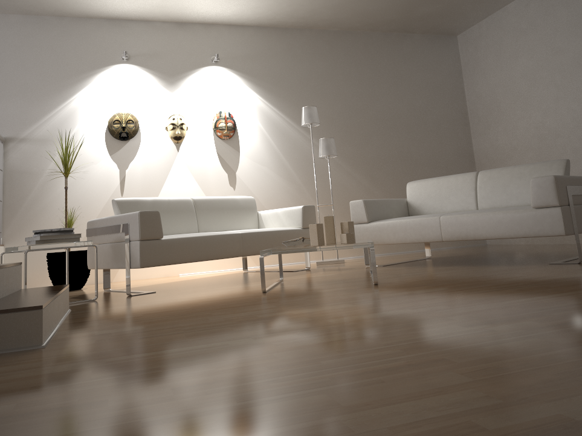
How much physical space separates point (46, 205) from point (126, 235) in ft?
6.33

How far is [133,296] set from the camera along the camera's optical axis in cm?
374

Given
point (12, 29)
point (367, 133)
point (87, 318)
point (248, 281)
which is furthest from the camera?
point (367, 133)

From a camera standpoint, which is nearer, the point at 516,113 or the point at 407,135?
the point at 516,113

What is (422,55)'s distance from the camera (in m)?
6.74

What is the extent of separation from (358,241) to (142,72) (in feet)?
11.2

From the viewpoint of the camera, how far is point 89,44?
5455 millimetres

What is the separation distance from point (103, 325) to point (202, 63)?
4018 mm

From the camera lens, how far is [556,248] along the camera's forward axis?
510 cm

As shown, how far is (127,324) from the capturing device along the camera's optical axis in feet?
8.06

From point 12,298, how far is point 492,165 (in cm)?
564

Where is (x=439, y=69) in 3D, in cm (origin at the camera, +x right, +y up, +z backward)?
(197, 195, -680)

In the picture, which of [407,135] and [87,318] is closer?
[87,318]

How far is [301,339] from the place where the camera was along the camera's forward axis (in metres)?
1.80

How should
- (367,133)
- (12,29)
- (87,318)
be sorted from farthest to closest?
(367,133) > (12,29) > (87,318)

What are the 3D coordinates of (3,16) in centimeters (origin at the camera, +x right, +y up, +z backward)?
(-296, 206, -521)

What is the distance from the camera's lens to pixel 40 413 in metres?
1.23

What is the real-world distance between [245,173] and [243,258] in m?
1.01

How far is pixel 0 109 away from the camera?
5176 mm

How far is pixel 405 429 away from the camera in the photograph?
96 cm

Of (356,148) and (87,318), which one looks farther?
(356,148)

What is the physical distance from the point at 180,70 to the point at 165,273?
220 centimetres

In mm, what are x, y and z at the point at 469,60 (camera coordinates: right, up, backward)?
(2358, 2056, -6739)
